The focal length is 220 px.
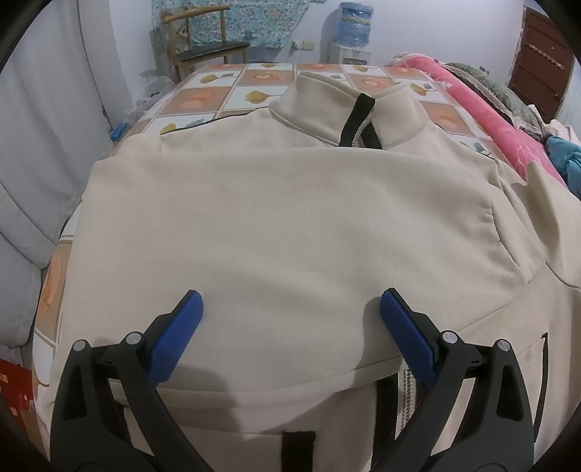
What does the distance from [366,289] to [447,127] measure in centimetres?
31.2

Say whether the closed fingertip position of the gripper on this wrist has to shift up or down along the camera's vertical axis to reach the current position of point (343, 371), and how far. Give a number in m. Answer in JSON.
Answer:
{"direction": "down", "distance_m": 0.030}

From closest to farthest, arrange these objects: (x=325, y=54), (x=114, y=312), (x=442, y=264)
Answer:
1. (x=114, y=312)
2. (x=442, y=264)
3. (x=325, y=54)

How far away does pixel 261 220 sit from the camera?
0.129 metres

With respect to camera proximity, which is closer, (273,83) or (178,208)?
(178,208)

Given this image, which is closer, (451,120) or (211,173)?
(211,173)

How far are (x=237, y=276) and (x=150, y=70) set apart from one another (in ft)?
6.381

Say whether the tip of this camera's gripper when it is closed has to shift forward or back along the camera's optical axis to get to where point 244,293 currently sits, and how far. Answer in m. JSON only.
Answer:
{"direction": "back", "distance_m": 0.023}

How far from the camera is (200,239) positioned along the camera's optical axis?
12.1 cm

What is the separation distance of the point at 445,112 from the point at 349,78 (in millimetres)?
186

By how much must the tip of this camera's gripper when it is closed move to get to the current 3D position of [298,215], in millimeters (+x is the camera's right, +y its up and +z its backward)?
(4, 46, -3)

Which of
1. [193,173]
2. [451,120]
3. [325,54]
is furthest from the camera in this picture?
[325,54]

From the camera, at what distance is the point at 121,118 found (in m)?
1.087

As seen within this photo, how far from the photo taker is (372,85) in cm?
32.2

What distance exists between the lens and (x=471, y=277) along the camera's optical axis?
4.45 inches

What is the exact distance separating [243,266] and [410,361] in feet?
0.304

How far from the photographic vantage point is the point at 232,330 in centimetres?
9.8

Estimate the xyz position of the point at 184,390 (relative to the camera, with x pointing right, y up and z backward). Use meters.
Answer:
(-0.053, -0.077, -0.080)

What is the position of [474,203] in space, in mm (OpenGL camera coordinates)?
(149, 24, -136)

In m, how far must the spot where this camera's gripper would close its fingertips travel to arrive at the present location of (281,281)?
0.022

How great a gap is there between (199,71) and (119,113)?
135.8cm

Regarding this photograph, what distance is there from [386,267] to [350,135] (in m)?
0.122

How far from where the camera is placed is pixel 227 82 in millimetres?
303

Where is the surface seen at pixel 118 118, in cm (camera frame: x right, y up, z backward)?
(-125.4, 83.0, -108.4)

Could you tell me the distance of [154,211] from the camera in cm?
12.7

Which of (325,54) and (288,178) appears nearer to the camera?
(288,178)

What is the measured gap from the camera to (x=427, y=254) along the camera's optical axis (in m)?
0.121
